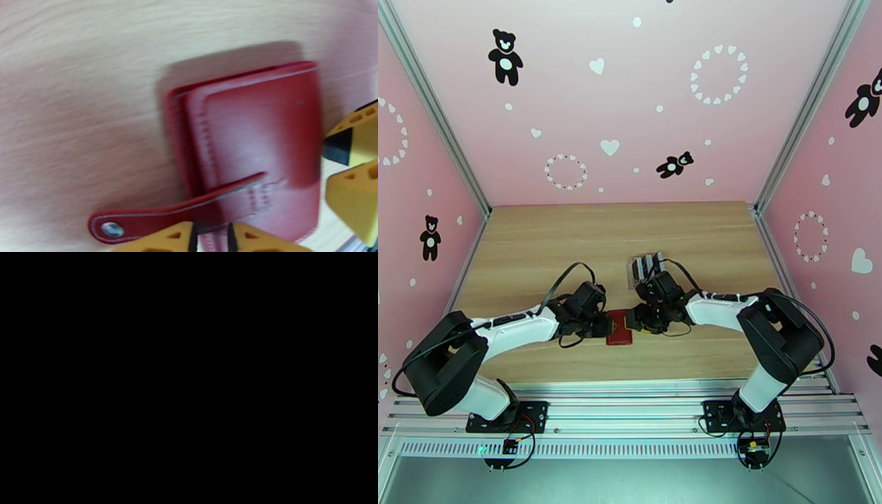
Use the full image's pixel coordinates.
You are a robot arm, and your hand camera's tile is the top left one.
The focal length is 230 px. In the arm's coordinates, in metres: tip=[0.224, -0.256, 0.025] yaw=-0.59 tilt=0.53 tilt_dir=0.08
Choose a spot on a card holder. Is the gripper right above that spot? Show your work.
Card holder: pixel (251, 131)
Where the gripper would land: (209, 225)
Gap right in the image ≈ 0.017 m
Gap up in the image ≈ 0.041 m
Image right, in the arm's axes = (cos(yaw), sin(yaw)) = (cos(-0.59), sin(-0.59)) = (0.831, -0.556)
Image up, in the arm's axes = (-sin(yaw), cos(yaw)) = (0.556, 0.831)
Move = gap right × image right + gap up × image up = 0.017 × (0.831, -0.556) + 0.041 × (0.556, 0.831) = (0.037, 0.025) m
Target = tip + move = (0.224, -0.256) + (0.037, 0.025) = (0.261, -0.231) m
Length of the move = √(0.037² + 0.025²) = 0.045 m
Lined up (within 0.02 m)? 0.045 ≥ 0.02, so no
